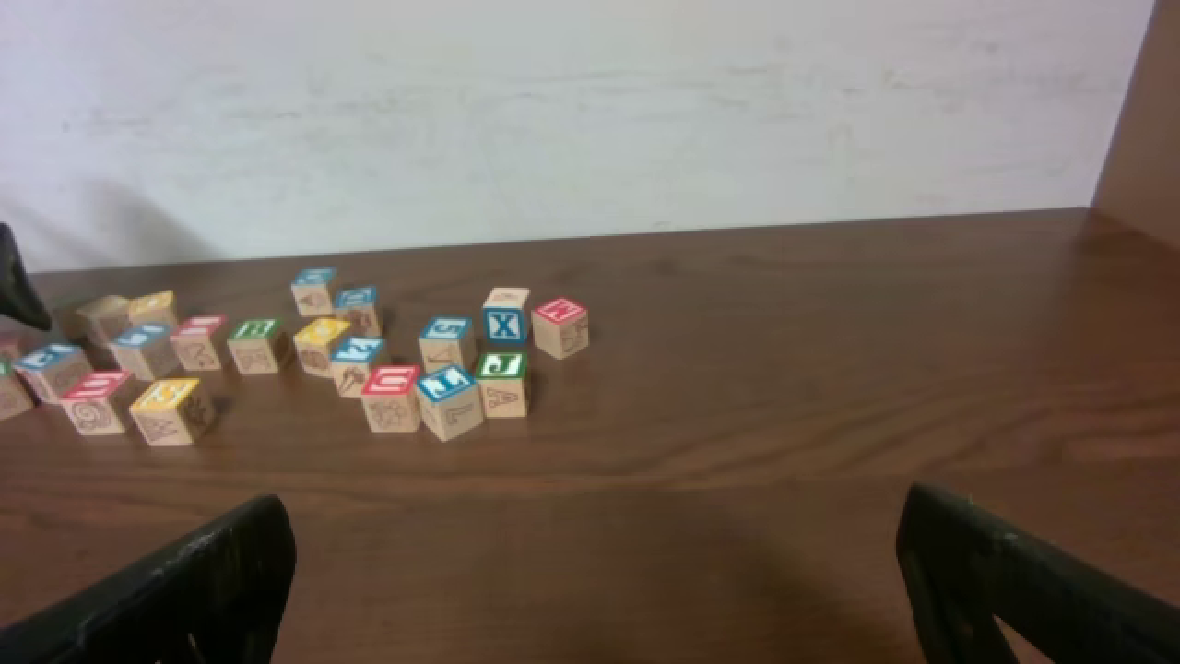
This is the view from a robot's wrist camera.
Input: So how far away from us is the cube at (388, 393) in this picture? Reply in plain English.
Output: In camera coordinates, the cube at (388, 393) has a depth of 35.9 cm.
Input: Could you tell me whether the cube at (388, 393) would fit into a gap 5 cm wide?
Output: yes
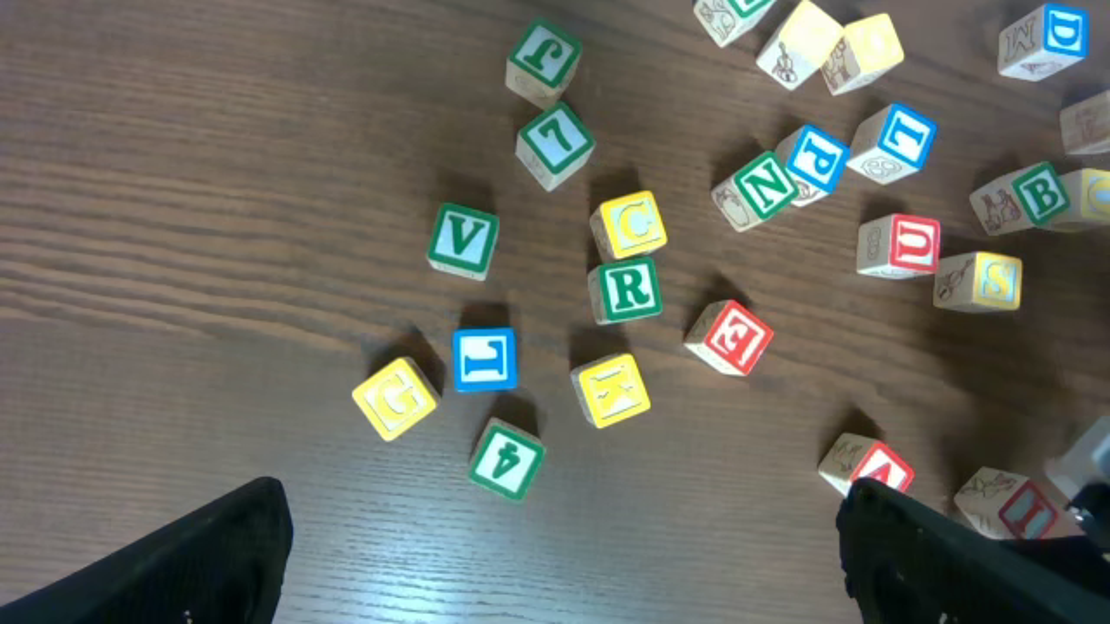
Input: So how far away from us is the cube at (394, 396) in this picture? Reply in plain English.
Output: In camera coordinates, the cube at (394, 396) has a depth of 27.1 cm.
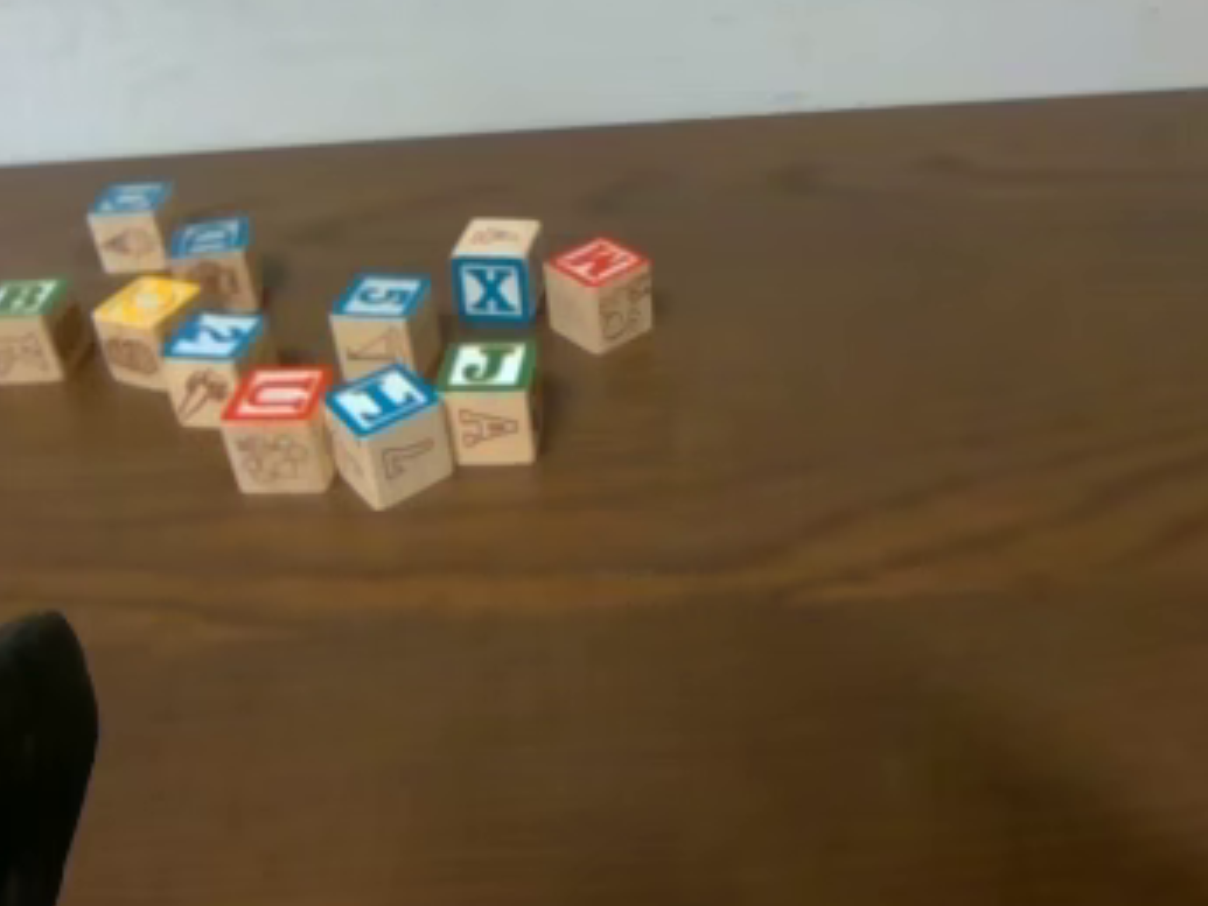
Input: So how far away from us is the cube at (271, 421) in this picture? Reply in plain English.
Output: In camera coordinates, the cube at (271, 421) has a depth of 35.9 cm.
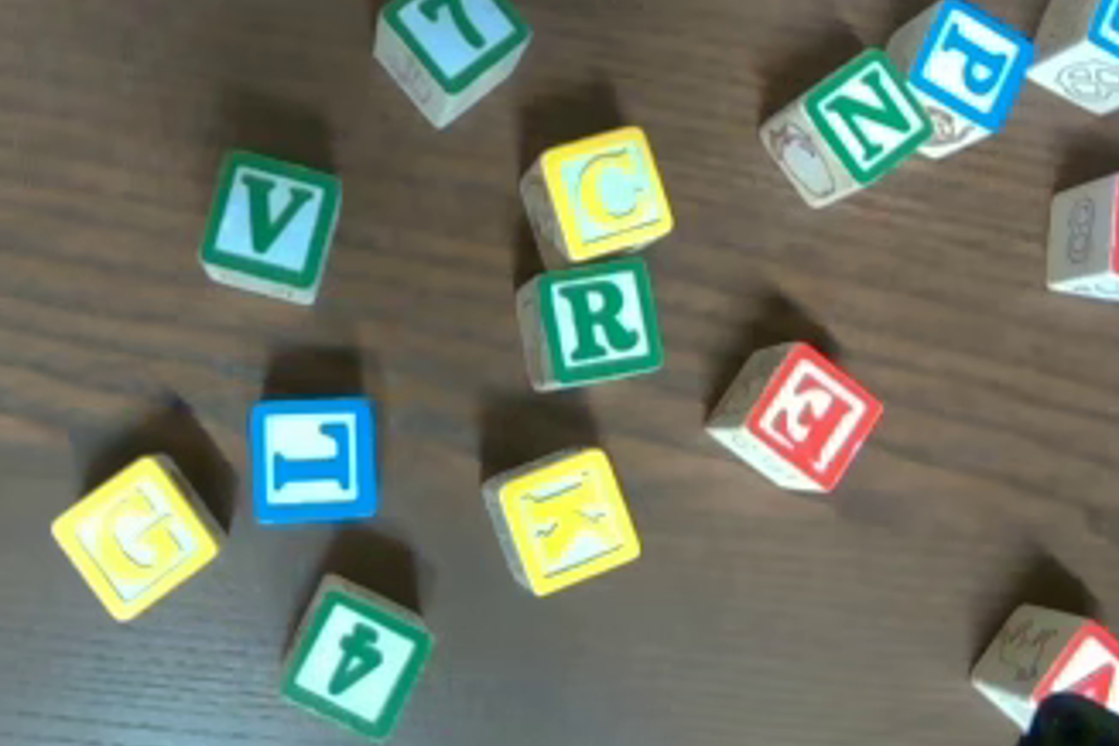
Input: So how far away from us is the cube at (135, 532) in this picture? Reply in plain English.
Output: In camera coordinates, the cube at (135, 532) has a depth of 27.1 cm.
